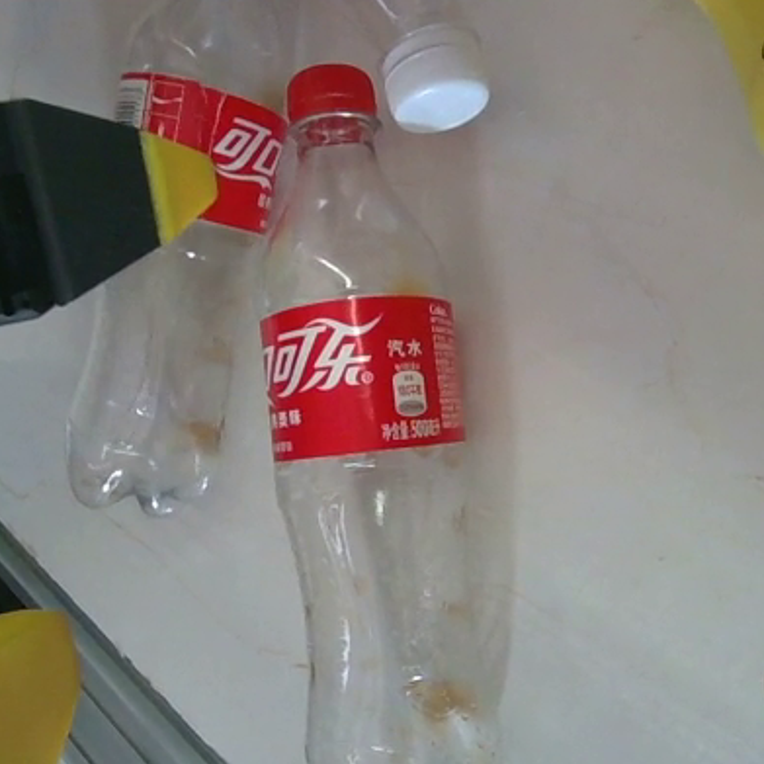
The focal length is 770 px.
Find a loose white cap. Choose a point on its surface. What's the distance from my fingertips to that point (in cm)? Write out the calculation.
Where the fingertips would meet: pixel (423, 651), depth ≈ 9.4 cm
Loose white cap: pixel (436, 94), depth ≈ 22.9 cm
Forward = object depth − fingertip depth = 22.9 − 9.4 = 13.5 cm
Right of the fingertips ≈ 0.6 cm
Down from the fingertips ≈ -11.8 cm
Distance = √(forward² + right² + down²) = √(13.5² + 0.6² + (-11.8)²) = 17.9 cm
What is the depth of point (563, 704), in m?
0.246
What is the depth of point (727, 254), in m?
0.221
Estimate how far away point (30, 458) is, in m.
0.409
